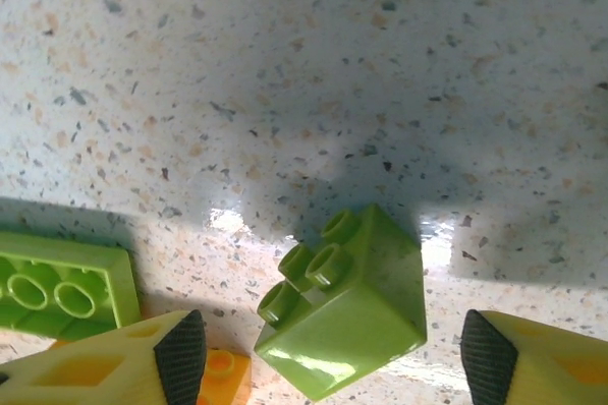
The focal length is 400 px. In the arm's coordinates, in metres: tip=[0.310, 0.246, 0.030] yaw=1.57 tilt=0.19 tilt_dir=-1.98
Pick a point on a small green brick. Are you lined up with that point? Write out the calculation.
Small green brick: pixel (346, 306)
Spot straight below the gripper: (333, 331)
Gap right in the picture ≈ 0.005 m
Gap up in the picture ≈ 0.018 m
Picture right, in the arm's axes = (cos(yaw), sin(yaw)) = (cos(1.57), sin(1.57)) = (0.001, 1.000)
Picture up, in the arm's axes = (-sin(yaw), cos(yaw)) = (-1.000, 0.001)
Move = gap right × picture right + gap up × picture up = 0.005 × (0.001, 1.000) + 0.018 × (-1.000, 0.001) = (-0.018, 0.005) m
Target = tip + move = (0.310, 0.246) + (-0.018, 0.005) = (0.292, 0.251) m
Length of the move = √((-0.018)² + 0.005²) = 0.019 m
Lined up (within 0.02 m)? 0.019 < 0.02, so yes
